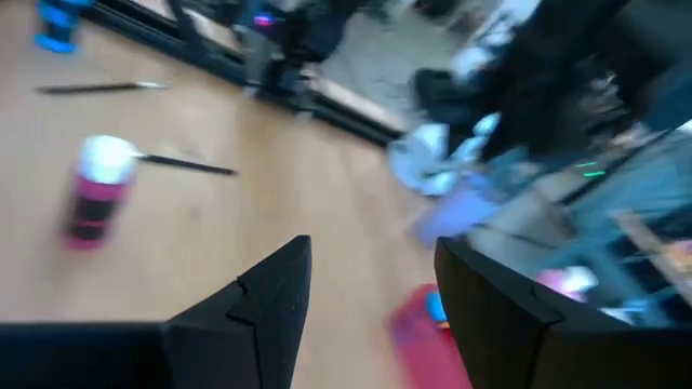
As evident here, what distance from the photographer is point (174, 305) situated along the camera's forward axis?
0.292 m

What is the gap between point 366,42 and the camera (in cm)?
445.7

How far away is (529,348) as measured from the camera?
6.1 centimetres

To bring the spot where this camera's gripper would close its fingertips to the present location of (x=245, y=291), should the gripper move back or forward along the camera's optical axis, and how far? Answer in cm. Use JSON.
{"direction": "back", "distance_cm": 3.9}

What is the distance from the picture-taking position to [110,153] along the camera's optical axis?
233 mm

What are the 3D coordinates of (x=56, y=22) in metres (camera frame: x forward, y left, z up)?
(0.372, 0.307, 0.181)

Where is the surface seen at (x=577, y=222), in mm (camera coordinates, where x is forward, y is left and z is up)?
(3818, -2556, -332)

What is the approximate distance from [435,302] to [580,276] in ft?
0.688

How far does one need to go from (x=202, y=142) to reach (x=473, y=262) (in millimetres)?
420

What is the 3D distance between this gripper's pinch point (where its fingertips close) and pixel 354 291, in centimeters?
33.5

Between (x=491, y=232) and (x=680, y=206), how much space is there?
4.582ft

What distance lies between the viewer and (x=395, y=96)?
3829mm

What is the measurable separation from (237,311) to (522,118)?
30.7cm

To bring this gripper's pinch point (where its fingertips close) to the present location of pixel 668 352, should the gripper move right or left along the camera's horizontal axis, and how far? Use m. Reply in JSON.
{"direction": "right", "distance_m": 0.025}

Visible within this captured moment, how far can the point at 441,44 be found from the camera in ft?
16.895

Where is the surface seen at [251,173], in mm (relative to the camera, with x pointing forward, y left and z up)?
(456, 121, 24)

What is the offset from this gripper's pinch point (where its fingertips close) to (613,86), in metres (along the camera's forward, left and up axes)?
(0.124, -0.170, 0.089)

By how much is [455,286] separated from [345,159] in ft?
1.786

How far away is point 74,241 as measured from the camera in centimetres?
27.0

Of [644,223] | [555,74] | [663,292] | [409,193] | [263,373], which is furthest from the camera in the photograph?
[644,223]

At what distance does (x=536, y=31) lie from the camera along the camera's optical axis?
268 mm

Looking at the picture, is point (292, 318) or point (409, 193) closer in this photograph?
point (292, 318)

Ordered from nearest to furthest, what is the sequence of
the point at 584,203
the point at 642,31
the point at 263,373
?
the point at 263,373
the point at 642,31
the point at 584,203

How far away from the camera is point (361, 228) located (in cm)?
52.1

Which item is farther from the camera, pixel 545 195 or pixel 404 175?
pixel 545 195

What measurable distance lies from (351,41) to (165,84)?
410.2 centimetres

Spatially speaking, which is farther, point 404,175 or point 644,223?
point 644,223
